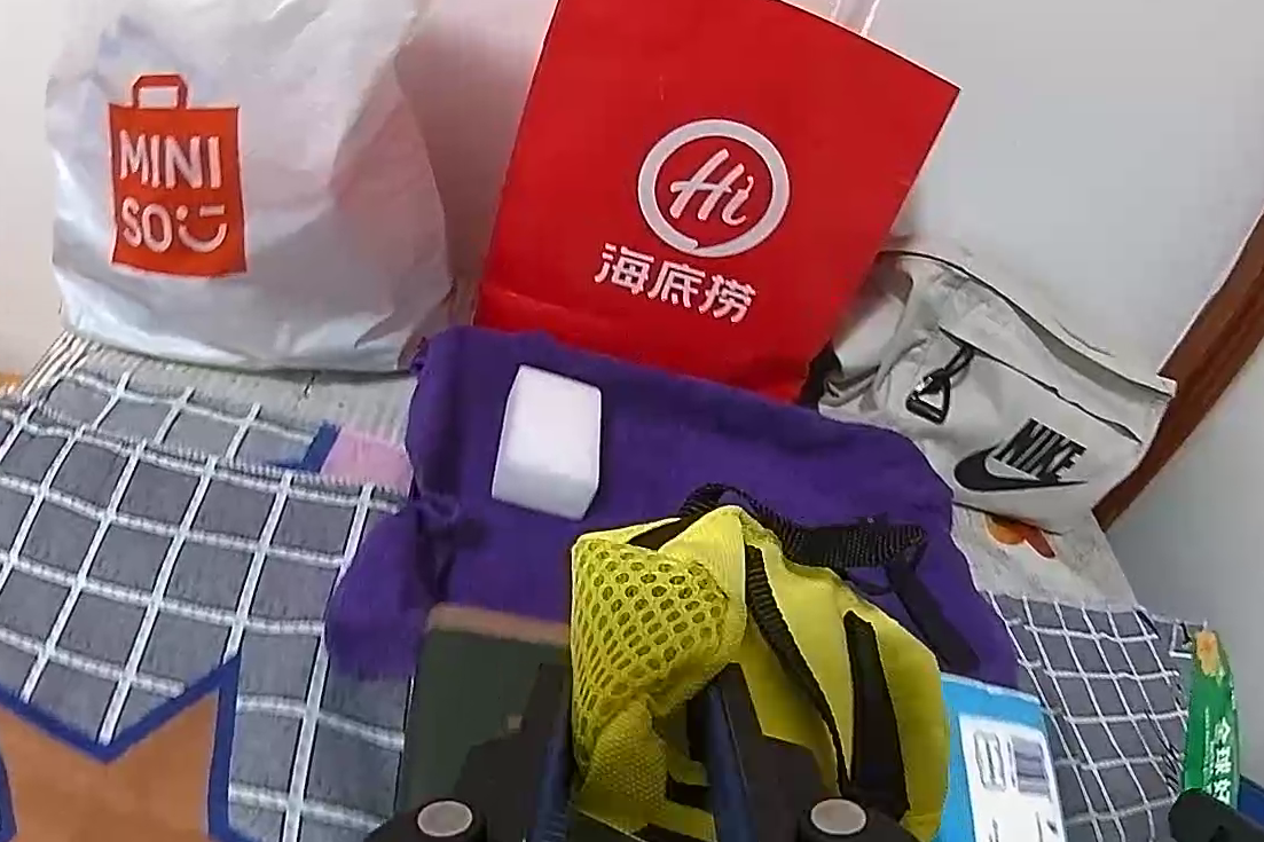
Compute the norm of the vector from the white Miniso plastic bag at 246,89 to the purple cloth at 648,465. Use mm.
302
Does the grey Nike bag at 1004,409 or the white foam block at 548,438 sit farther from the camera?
grey Nike bag
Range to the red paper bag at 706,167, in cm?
35.8
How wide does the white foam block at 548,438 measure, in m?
0.054
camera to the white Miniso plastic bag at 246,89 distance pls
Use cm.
22.6
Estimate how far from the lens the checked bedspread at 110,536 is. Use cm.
26.5
